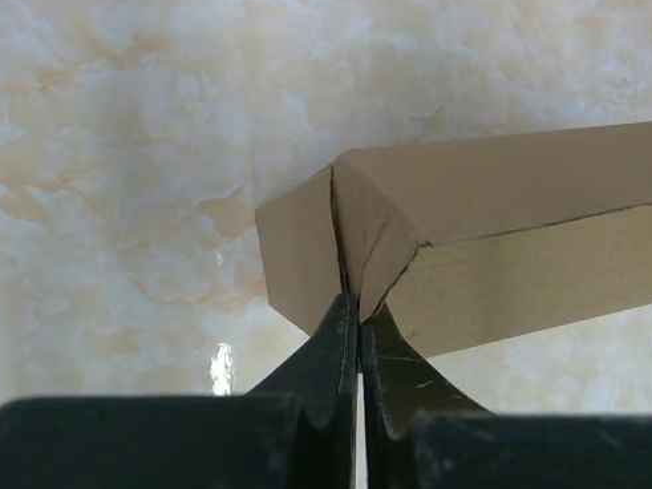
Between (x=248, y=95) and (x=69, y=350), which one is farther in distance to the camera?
(x=248, y=95)

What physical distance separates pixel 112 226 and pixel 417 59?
0.225m

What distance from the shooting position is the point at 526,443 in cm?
3.2

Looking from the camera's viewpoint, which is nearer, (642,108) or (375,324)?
(375,324)

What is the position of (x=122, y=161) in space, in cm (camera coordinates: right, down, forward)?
(-11.7, -4.8, 30.7)

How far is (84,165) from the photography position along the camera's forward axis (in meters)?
0.302

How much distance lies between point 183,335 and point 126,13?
0.630 ft

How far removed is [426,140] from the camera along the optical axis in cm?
35.4

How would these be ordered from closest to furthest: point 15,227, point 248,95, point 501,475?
point 501,475 → point 15,227 → point 248,95

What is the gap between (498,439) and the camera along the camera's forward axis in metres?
0.032

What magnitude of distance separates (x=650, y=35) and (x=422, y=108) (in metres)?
0.219

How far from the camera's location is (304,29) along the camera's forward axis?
334 mm

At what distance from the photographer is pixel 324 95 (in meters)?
0.337

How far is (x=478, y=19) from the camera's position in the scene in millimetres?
365

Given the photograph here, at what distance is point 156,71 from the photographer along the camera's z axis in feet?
1.023

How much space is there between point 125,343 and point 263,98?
16.8cm

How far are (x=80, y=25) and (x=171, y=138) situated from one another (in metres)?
0.080

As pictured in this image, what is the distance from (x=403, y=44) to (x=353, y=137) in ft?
0.247

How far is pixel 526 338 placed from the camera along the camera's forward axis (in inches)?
14.66

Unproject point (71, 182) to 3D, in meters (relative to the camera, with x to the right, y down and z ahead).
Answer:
(-0.144, -0.035, 0.300)

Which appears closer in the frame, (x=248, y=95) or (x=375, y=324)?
(x=375, y=324)

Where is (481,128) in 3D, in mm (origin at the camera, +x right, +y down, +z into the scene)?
(111, -83, 365)

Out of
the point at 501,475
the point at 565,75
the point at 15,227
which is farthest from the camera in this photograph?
the point at 565,75
